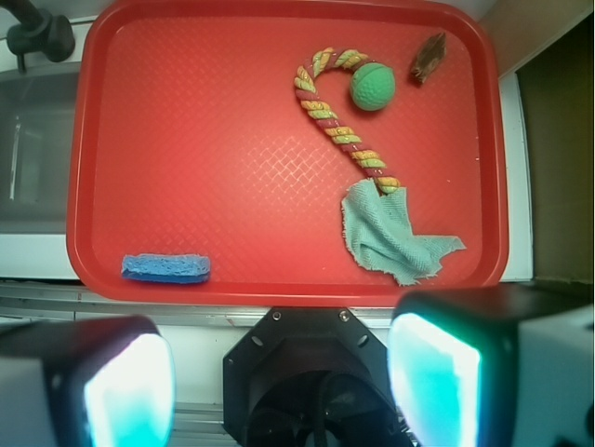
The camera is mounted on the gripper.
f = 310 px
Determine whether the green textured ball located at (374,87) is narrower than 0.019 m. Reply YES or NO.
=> NO
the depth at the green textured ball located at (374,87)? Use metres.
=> The depth is 0.266 m.
